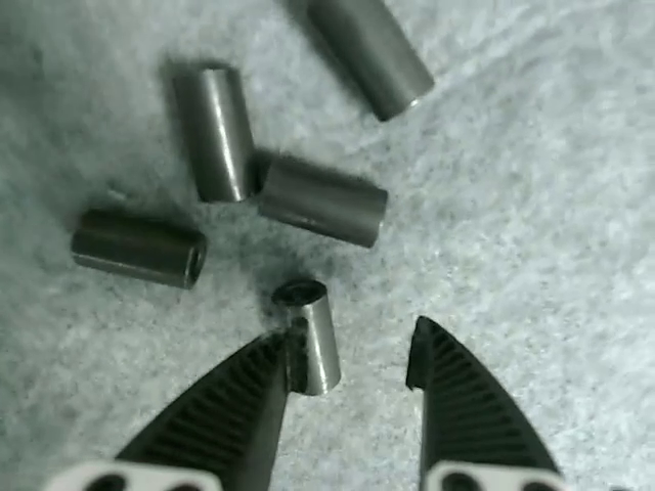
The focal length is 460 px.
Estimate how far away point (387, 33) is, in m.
0.110
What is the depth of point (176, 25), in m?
0.123
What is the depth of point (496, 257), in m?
0.143
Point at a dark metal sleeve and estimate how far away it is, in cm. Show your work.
Pixel: (121, 244)
Edges: (132, 276), (145, 219)
Size in the image = √((145 − 132)² + (276 − 219)²) = 58 px
True size ≈ 1.7 cm
Depth = focal length × true size ÷ size in the image = 460 × 1.7 ÷ 58 = 13.5 cm
